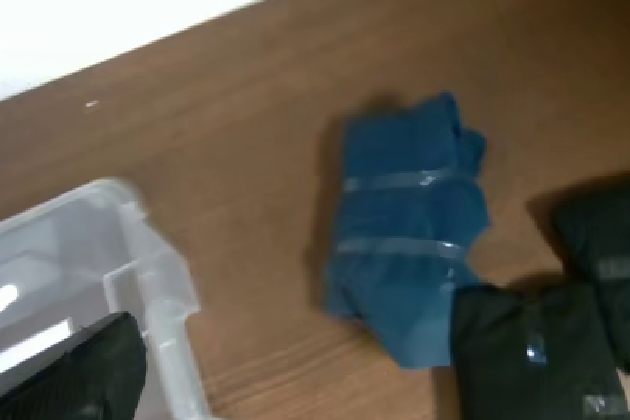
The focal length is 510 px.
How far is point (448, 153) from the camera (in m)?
0.45
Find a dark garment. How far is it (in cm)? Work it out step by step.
Position in the image: (537, 377)
Edges: (455, 365), (612, 359)
Size in the image = √((612 - 455)² + (365 - 359)²) = 157 px
True size ≈ 12.6 cm
Depth = focal length × true size / size in the image = 510 × 12.6 / 157 = 40.9 cm
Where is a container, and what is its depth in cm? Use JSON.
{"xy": [73, 263], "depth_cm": 47.2}
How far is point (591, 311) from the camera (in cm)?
42.2
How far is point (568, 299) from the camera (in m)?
0.43
